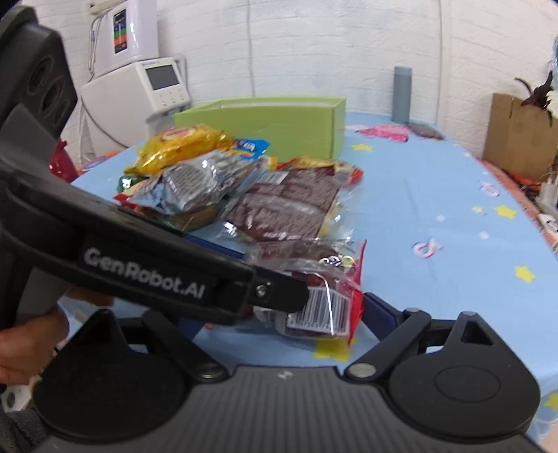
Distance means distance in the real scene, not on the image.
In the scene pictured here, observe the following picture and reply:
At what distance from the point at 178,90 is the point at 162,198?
2.846ft

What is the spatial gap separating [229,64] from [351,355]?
1.011m

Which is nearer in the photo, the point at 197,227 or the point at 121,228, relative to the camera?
the point at 121,228

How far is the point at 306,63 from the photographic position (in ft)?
2.489

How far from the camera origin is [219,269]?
0.065m

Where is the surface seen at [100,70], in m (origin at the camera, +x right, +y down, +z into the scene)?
(-0.762, -0.657, 0.692)

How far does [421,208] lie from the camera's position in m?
0.272

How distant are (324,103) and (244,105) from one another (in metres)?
0.171

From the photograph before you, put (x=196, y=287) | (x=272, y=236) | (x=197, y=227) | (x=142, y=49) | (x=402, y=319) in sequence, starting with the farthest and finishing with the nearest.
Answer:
(x=142, y=49)
(x=197, y=227)
(x=272, y=236)
(x=402, y=319)
(x=196, y=287)

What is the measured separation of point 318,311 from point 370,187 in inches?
9.05

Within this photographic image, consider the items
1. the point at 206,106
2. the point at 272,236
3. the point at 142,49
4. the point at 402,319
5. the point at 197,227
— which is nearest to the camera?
the point at 402,319

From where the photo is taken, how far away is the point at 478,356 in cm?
4.8

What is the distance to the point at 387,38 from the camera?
631mm

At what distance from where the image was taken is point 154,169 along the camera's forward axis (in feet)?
0.826

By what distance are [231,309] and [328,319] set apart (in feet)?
0.234

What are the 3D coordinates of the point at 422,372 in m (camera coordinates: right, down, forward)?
(0.031, 0.033, 0.048)

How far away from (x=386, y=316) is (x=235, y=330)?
3.84 inches

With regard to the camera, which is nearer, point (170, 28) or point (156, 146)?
point (156, 146)

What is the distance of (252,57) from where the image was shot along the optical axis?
784 millimetres

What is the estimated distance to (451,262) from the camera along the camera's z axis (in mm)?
198

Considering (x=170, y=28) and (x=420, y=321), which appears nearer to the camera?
(x=420, y=321)

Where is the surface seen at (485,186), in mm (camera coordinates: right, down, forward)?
(316, -73, 324)

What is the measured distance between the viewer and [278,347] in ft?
0.482
